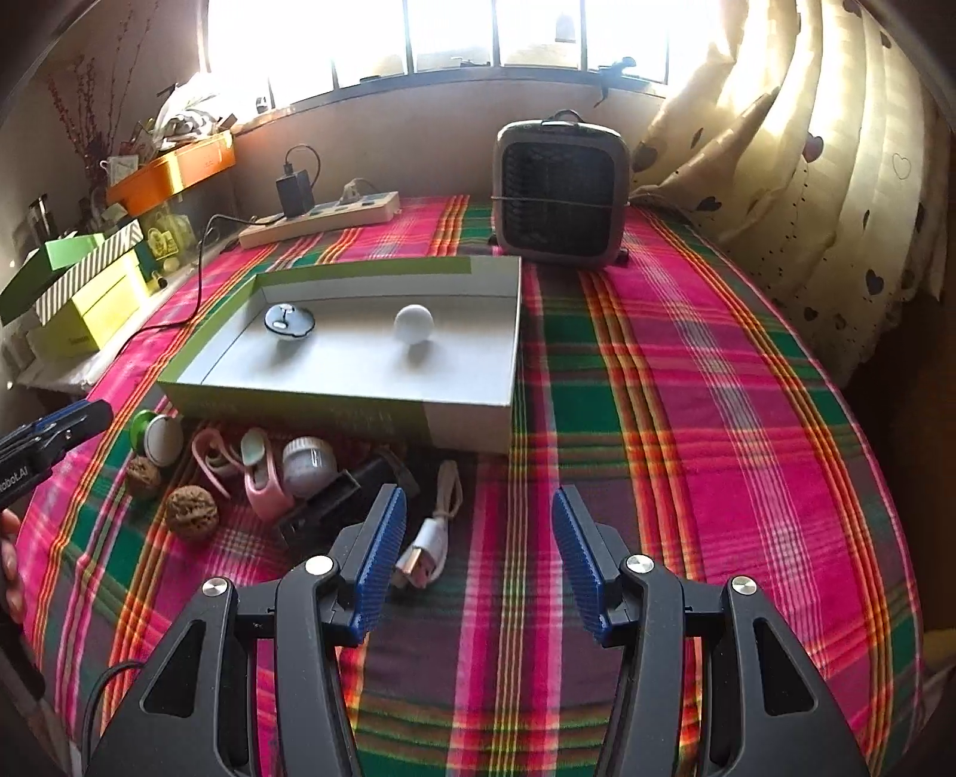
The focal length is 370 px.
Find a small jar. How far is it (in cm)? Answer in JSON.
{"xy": [308, 464], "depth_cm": 15.2}
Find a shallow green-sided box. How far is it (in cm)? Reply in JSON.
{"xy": [335, 413], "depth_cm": 17.3}
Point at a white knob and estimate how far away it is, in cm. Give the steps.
Position in the image: (414, 324)
Edges: (410, 304), (416, 345)
Span in pixels = √((416 − 410)² + (345 − 304)²) = 41 px
Actual span ≈ 2.7 cm
Depth = focal length × actual span / span in pixels = 370 × 2.7 / 41 = 24.4 cm
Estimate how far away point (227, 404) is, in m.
0.184
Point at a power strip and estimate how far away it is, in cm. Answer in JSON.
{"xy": [323, 219], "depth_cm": 43.2}
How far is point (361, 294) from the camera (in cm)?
28.7
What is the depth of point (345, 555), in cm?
8.0
